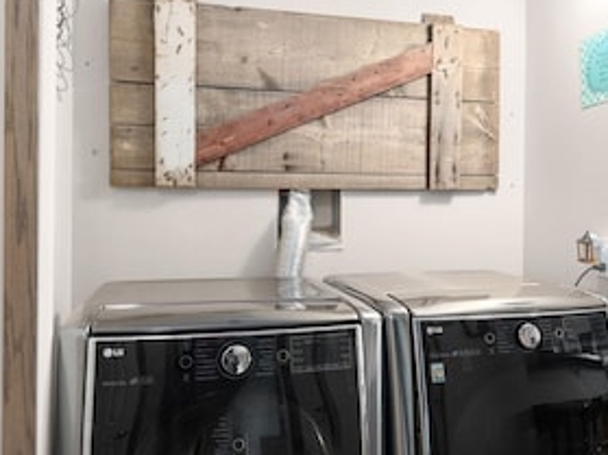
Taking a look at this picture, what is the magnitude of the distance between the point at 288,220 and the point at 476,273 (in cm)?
74

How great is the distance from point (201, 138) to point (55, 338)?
3.13 ft

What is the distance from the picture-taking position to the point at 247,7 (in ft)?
7.16

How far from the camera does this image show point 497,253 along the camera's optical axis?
236 cm

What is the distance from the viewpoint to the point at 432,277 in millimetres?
2011

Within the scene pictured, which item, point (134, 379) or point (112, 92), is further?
point (112, 92)

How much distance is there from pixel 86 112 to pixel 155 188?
34 centimetres

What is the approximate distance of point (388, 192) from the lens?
2287 mm

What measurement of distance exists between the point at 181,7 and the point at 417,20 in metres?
0.89

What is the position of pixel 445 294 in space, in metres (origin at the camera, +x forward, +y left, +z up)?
(1.60, -0.40, -0.19)

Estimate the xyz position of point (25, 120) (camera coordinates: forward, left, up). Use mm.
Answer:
(1148, 510, 196)

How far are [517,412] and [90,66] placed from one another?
1771 millimetres

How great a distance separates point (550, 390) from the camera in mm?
1501

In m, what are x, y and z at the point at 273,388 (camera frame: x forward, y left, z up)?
(1.35, 0.06, -0.37)

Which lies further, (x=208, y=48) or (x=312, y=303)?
(x=208, y=48)

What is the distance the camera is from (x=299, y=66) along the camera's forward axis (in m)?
2.18

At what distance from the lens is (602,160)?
189cm

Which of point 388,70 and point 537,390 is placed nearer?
point 537,390

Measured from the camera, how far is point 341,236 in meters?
2.26

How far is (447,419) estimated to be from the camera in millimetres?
1422

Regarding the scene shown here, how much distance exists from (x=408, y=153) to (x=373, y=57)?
1.26 ft
